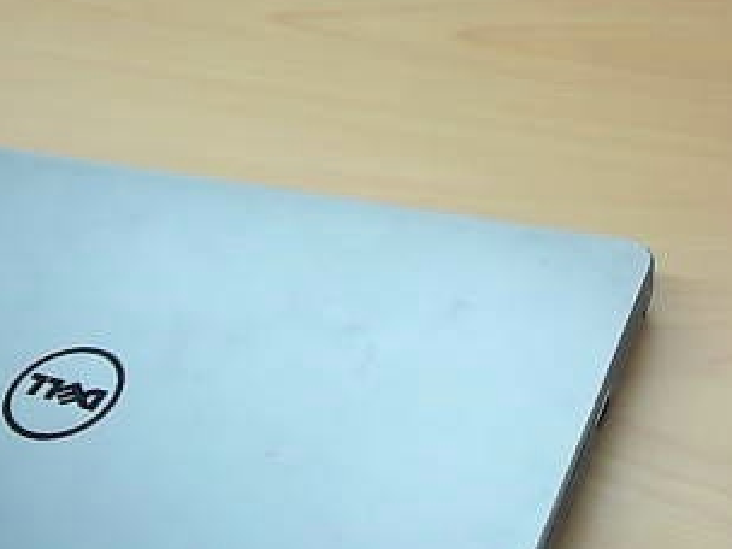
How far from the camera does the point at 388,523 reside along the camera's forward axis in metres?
0.290

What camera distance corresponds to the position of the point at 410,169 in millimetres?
449

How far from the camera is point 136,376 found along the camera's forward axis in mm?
349

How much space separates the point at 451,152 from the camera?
1.488ft

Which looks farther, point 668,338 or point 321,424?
point 668,338

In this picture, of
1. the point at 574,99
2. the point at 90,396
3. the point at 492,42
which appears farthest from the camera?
the point at 492,42

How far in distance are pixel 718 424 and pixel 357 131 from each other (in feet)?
0.698

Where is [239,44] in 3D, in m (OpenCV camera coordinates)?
(-0.063, -0.114, 0.552)

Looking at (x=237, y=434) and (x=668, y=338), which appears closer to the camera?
(x=237, y=434)

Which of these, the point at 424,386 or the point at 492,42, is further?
the point at 492,42

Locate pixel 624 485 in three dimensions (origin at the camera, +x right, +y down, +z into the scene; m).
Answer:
(0.074, 0.060, 0.314)

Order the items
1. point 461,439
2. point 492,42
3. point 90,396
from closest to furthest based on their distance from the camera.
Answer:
point 461,439
point 90,396
point 492,42

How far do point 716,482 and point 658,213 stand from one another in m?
0.124

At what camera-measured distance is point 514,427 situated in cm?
31.0

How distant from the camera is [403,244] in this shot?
37.9cm

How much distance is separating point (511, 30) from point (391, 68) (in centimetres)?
5.9

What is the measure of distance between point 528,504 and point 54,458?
0.143 metres

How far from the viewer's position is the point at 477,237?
0.375 m

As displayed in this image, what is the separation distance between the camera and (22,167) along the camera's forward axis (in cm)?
45.4

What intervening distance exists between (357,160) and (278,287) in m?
0.106

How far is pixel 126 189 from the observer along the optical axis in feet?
1.416

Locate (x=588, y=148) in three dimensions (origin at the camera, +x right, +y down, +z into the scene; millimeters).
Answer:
(87, -49, 440)

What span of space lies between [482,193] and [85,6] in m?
0.300
